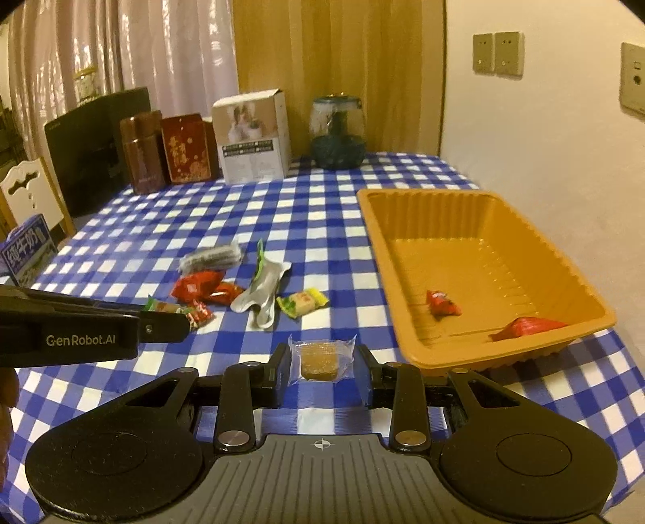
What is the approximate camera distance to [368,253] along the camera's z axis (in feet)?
1.261

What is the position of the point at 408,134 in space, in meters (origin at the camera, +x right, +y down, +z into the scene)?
(0.226, -0.377, 0.700)

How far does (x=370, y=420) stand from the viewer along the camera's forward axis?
0.208 metres

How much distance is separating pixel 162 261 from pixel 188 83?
4.516ft

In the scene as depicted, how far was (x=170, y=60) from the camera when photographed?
1112mm

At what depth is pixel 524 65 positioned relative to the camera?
1.038ft

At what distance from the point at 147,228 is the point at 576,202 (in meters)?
0.699

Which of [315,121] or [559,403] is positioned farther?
[315,121]

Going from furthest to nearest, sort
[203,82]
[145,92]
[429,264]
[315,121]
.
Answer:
[203,82] → [145,92] → [315,121] → [429,264]

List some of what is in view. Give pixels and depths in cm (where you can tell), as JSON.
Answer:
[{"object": "milk carton", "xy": [26, 250]}, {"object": "orange tray", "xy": [600, 310]}, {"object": "glass jar", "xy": [337, 134]}, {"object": "white box", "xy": [253, 136], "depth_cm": 55.3}, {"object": "clear-wrapped brown candy", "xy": [320, 358]}]

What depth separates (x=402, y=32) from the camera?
1.721ft

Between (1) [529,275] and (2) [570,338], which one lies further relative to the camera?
(1) [529,275]

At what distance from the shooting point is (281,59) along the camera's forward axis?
563 millimetres

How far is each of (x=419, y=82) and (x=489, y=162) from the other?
29.1 centimetres

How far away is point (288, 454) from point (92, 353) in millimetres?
90

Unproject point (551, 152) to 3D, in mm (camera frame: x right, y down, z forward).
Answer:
(346, -190, 326)

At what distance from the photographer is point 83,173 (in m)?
0.743

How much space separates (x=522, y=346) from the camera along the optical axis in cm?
17.2
